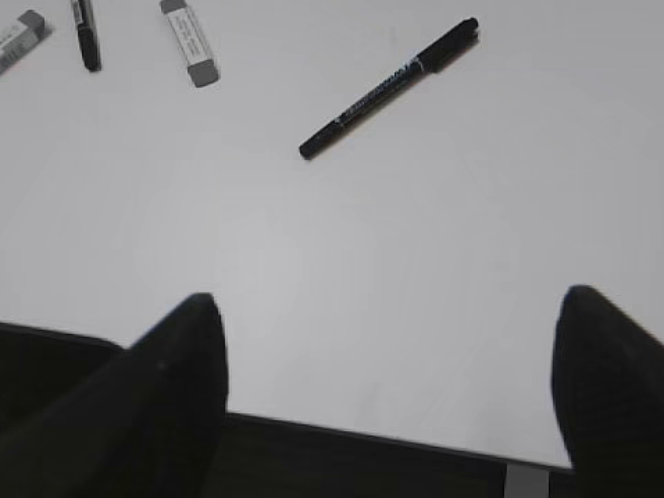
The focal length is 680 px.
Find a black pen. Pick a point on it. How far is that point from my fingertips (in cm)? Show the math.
Where the fingertips would meet: at (394, 344), depth ≈ 12.1 cm
Black pen: at (388, 85), depth ≈ 39.3 cm
Forward = object depth - fingertip depth = 39.3 - 12.1 = 27.2 cm
Right of the fingertips ≈ -0.6 cm
Down from the fingertips ≈ -9.2 cm
Straight-line distance = √(forward² + right² + down²) = √(27.2² + (-0.6)² + (-9.2)²) = 28.7 cm
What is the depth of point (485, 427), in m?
0.31
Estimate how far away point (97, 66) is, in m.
0.41
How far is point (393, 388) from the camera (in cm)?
32.2
